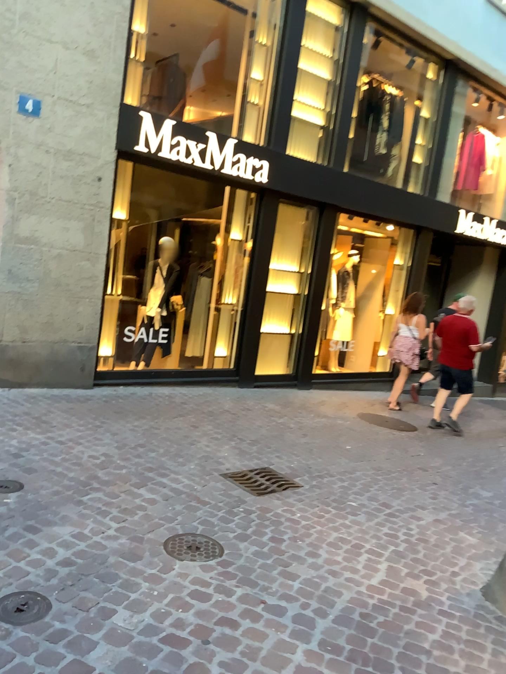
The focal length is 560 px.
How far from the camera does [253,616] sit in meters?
2.21

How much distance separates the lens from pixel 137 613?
84.0 inches

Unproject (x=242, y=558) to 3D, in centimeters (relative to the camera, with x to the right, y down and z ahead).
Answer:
(-5, 111, 272)

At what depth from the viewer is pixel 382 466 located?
15.2 feet

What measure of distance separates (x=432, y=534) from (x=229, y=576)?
58.3 inches

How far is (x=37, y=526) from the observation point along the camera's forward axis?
2.69 m

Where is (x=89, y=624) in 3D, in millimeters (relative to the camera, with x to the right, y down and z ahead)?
(-587, 1066, 2027)

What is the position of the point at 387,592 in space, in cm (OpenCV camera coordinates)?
(62, 121, 257)

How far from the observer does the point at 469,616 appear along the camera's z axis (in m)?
2.47

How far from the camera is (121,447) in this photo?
4.05 meters

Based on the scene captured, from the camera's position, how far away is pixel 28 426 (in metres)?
4.11

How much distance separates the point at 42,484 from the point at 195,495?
0.89m

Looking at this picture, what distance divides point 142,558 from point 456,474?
3100mm

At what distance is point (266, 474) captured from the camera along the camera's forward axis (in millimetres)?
4078

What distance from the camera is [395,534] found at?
10.9ft
